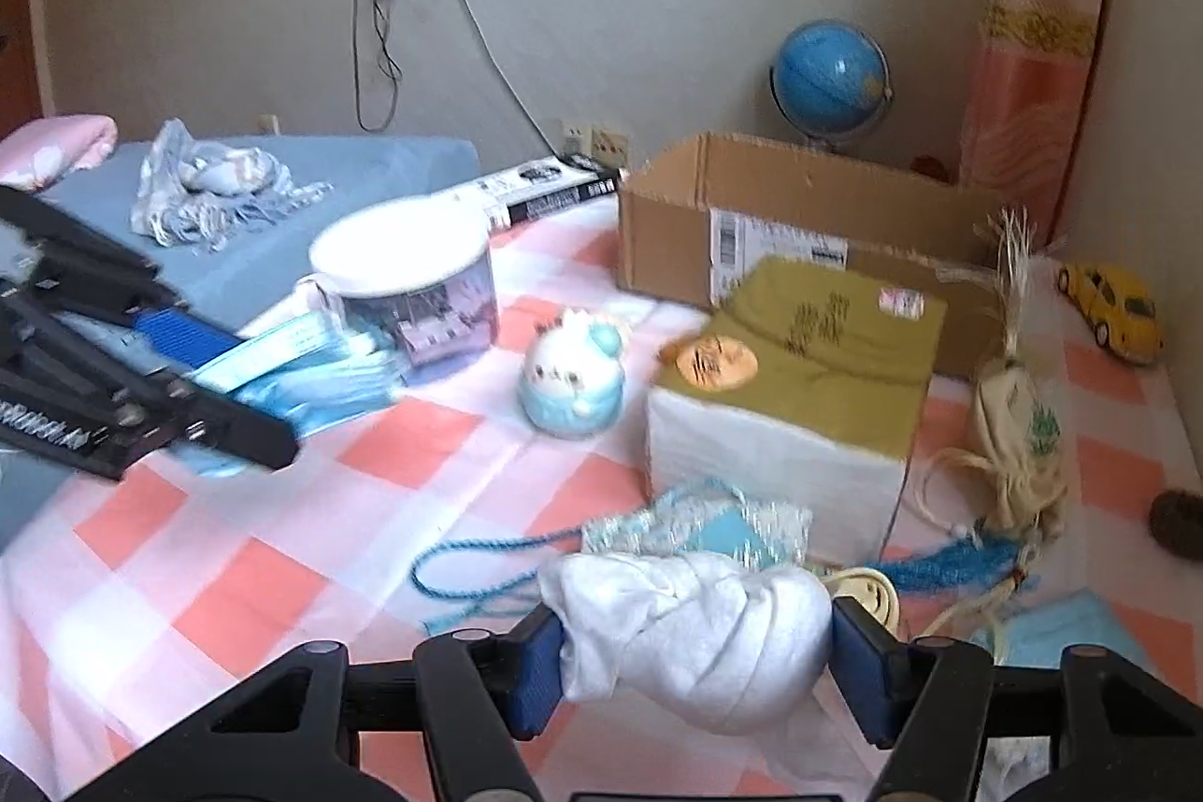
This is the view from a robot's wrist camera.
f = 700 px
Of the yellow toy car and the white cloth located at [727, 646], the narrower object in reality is the white cloth.
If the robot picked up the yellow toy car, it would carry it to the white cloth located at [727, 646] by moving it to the left in the frame.
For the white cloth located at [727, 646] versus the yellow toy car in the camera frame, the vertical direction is down.
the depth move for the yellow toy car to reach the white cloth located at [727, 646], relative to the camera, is closer
